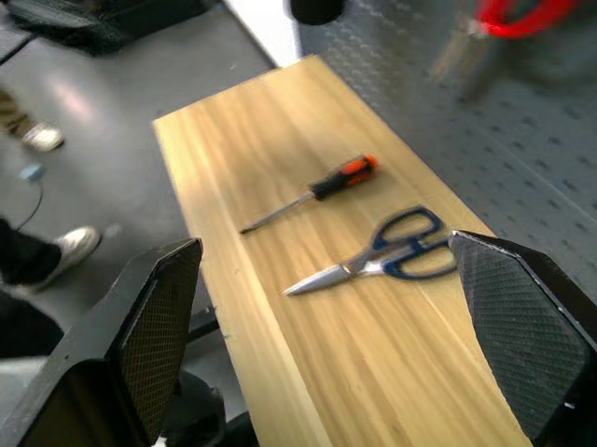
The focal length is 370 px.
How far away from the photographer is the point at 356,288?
359 millimetres

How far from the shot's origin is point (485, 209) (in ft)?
1.222

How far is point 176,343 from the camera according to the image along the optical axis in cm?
8.1

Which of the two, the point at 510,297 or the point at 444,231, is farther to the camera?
the point at 444,231

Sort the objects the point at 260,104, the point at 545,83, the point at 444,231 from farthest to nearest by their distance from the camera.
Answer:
the point at 260,104 > the point at 444,231 > the point at 545,83

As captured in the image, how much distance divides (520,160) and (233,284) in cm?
28.6

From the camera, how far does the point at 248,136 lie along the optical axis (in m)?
0.516

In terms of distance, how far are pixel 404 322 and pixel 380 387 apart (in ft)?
0.202

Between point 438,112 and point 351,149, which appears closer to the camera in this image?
point 438,112

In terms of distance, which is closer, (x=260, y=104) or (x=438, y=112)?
(x=438, y=112)

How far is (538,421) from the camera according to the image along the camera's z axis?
68mm

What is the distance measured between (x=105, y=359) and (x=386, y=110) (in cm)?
47.9

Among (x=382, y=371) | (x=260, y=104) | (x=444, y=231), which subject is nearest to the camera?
(x=382, y=371)

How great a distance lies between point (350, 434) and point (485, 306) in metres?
0.242

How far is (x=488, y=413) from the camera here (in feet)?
0.909

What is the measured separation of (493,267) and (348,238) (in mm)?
311

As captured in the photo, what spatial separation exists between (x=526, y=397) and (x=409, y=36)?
0.381 metres

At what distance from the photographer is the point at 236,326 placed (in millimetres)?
346

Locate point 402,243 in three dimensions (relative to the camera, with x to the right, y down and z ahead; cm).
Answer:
(11.2, 2.4, 37.5)

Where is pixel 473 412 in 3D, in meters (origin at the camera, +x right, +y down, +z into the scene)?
(0.139, 0.148, 0.279)

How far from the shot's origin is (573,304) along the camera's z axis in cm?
6.4

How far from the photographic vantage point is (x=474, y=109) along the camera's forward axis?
0.330 metres

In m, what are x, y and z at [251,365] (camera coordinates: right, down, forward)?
(-0.036, 0.127, 0.321)
